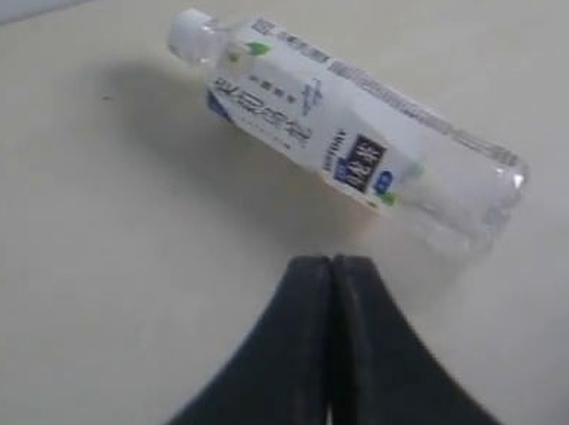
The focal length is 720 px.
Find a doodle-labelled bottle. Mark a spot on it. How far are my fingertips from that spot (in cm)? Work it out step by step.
Where the fingertips would meet: pixel (340, 309), depth: about 12.0 cm
Doodle-labelled bottle: pixel (373, 143), depth: about 36.1 cm
Ahead = object depth - fingertip depth = 36.1 - 12.0 = 24.1 cm
Right of the fingertips: about 2.0 cm
Down from the fingertips: about -1.9 cm
Straight-line distance = sqrt(ahead^2 + right^2 + down^2) = sqrt(24.1^2 + 2.0^2 + (-1.9)^2) = 24.3 cm
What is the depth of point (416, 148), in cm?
35.9
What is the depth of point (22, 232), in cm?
36.2
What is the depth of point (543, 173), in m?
0.442
